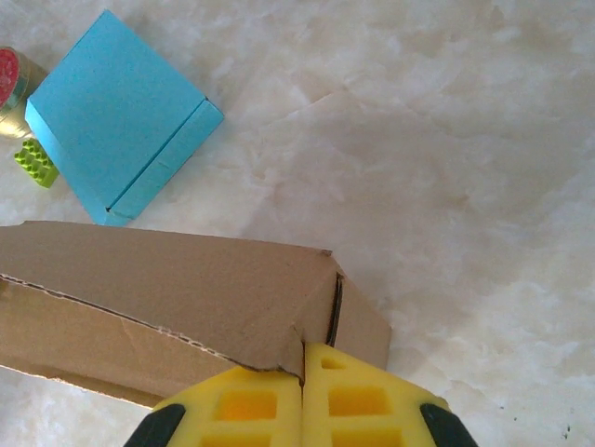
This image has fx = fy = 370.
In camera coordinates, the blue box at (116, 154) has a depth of 325 mm.
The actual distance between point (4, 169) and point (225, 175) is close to 302 mm.
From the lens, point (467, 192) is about 246 mm away.
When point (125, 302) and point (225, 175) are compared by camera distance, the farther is point (225, 175).
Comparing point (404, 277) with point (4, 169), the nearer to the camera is point (404, 277).
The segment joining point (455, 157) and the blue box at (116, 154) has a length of 281 mm.
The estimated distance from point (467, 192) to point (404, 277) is 71 mm.
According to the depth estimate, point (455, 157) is 254 mm from the camera.
